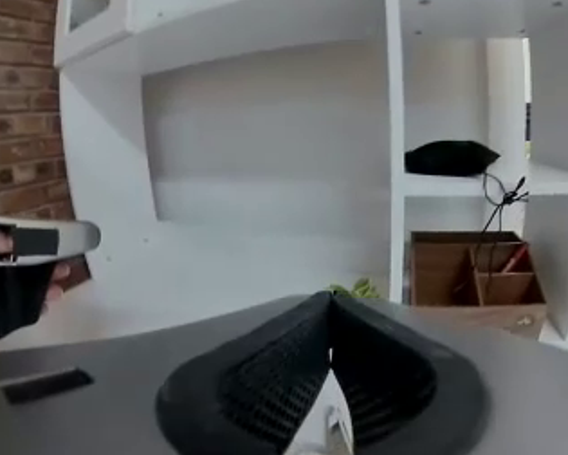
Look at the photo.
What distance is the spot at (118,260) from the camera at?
70.7 centimeters.
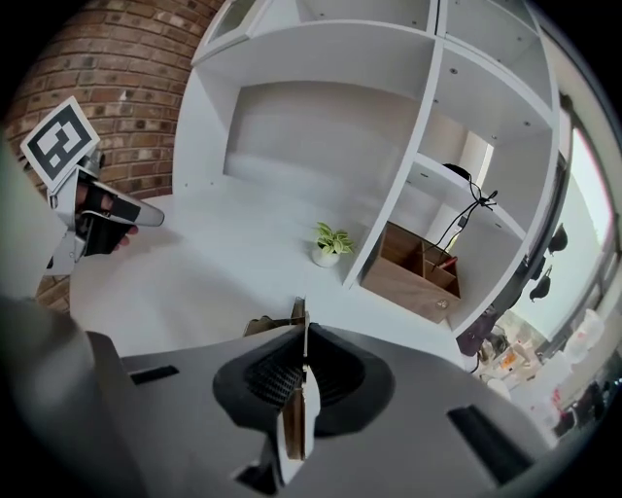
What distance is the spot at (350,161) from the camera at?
46.2 centimeters.
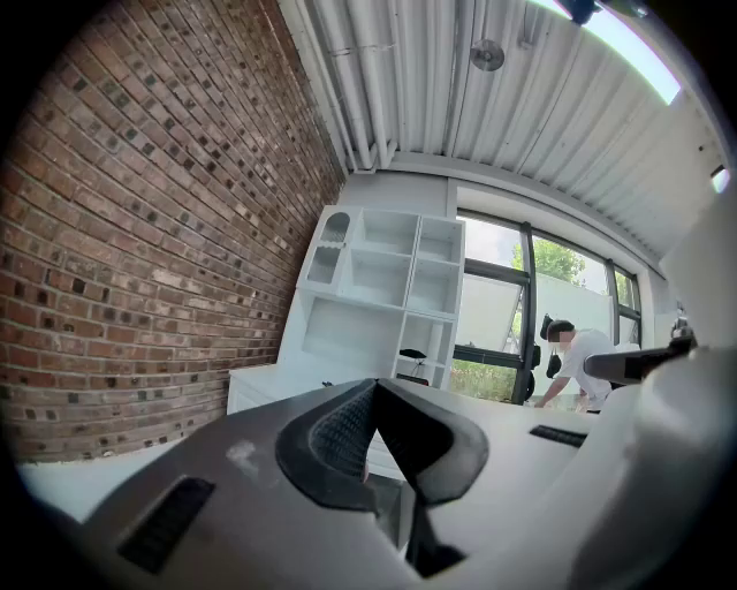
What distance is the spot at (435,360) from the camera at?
102.8 centimeters.
